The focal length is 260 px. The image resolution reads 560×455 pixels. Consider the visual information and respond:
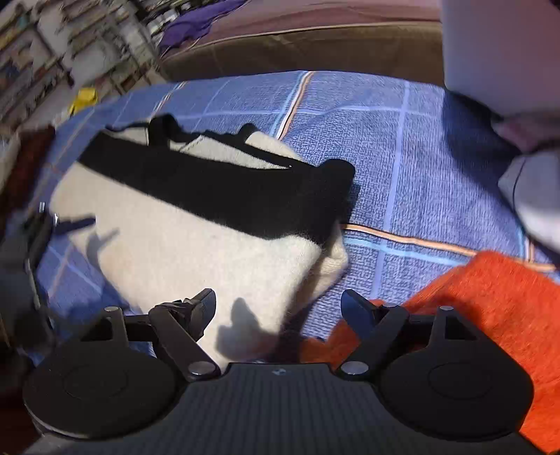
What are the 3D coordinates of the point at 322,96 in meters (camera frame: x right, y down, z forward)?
(0.051, -0.178, 0.312)

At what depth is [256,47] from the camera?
0.69 meters

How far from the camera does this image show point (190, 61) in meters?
0.78

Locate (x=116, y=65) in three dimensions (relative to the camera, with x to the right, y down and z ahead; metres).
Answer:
(-1.916, -1.894, 2.098)

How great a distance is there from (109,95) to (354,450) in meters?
3.09

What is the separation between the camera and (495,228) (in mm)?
183

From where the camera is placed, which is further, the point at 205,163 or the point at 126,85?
the point at 126,85

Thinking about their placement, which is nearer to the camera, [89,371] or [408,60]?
[89,371]

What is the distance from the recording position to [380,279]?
19.9 cm

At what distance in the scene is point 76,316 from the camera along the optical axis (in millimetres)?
267

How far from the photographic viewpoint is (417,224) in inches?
8.25

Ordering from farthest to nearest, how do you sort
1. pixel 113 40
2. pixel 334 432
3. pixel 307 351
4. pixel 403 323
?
pixel 113 40, pixel 307 351, pixel 403 323, pixel 334 432

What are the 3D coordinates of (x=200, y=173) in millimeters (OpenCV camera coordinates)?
(-93, -64, 277)

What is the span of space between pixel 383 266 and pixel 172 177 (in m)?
0.25

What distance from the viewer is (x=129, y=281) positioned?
0.806ft

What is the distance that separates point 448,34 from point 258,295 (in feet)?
0.96

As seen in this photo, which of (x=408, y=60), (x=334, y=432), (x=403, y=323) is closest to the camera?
(x=334, y=432)

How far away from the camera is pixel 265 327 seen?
183mm

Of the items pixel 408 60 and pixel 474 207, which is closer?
pixel 474 207

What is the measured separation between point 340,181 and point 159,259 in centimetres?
18.8

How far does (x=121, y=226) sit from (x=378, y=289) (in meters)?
0.29

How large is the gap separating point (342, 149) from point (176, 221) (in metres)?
0.19

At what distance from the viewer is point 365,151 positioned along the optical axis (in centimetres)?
25.6
